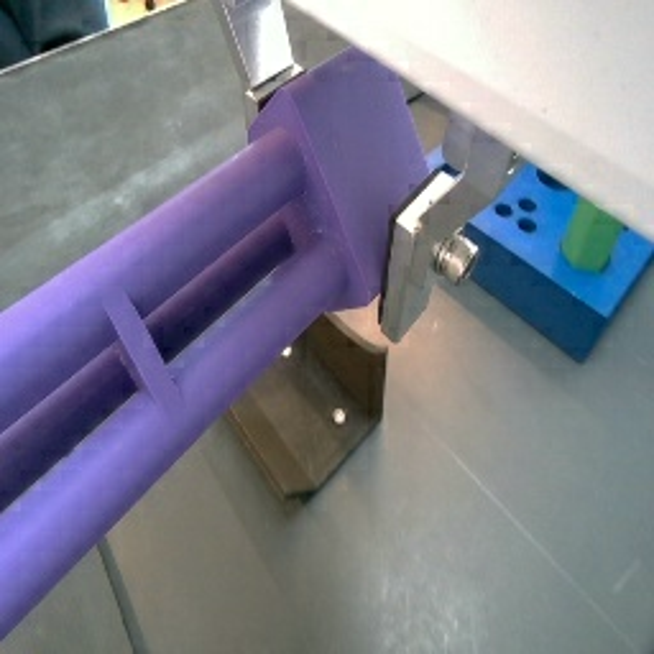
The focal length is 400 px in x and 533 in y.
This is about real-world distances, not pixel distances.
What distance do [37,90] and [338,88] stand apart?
47.3 cm

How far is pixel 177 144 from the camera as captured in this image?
490 mm

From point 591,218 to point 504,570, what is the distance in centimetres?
23.1

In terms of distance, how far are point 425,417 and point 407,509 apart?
0.067m

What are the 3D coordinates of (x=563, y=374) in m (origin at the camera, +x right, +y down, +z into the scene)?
(0.226, 0.033, 0.366)

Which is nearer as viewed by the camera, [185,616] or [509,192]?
[185,616]

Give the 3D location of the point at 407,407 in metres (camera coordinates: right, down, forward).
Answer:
(0.079, 0.054, 0.358)

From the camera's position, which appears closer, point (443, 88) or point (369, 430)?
point (443, 88)

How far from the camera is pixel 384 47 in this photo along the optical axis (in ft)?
0.237

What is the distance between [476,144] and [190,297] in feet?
0.265

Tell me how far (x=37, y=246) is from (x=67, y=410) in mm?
415

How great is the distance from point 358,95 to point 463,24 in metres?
0.062

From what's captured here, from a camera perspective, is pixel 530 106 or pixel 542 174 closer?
pixel 530 106

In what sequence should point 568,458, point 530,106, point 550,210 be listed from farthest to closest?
point 550,210, point 568,458, point 530,106

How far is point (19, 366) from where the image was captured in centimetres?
7.6

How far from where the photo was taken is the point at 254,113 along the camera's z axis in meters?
0.140

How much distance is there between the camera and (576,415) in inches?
13.54

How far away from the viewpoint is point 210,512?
320 mm

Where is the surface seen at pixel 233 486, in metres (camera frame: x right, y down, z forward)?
(-0.071, 0.099, 0.329)

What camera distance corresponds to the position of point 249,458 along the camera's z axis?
0.342 metres

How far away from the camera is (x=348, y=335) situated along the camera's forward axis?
326 mm

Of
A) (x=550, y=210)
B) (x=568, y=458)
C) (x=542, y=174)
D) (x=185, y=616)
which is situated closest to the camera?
(x=185, y=616)

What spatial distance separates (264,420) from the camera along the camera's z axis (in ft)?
1.138
